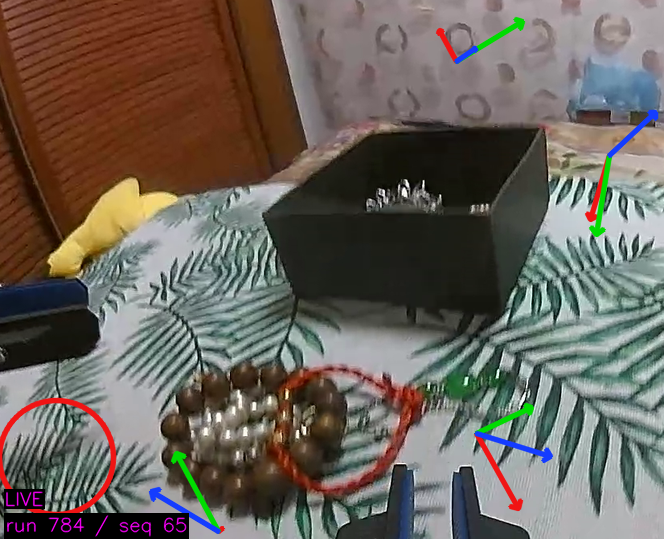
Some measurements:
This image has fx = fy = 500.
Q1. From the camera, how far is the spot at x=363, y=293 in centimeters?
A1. 26.6cm.

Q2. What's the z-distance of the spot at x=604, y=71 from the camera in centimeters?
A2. 168.0cm.

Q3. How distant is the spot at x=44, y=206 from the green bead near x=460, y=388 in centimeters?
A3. 104.6cm.

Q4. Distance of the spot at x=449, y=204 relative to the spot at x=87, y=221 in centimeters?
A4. 66.6cm.

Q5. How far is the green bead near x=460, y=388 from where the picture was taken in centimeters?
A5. 19.6cm.

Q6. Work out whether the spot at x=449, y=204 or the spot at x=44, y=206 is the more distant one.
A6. The spot at x=44, y=206.

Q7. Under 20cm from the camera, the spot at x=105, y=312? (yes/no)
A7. No.

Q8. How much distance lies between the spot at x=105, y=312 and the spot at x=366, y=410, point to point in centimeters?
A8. 26.8cm.

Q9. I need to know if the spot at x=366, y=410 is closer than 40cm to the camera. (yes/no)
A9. Yes.

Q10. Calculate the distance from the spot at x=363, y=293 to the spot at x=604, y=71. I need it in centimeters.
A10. 195.0cm.

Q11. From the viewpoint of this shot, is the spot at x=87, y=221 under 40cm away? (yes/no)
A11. No.

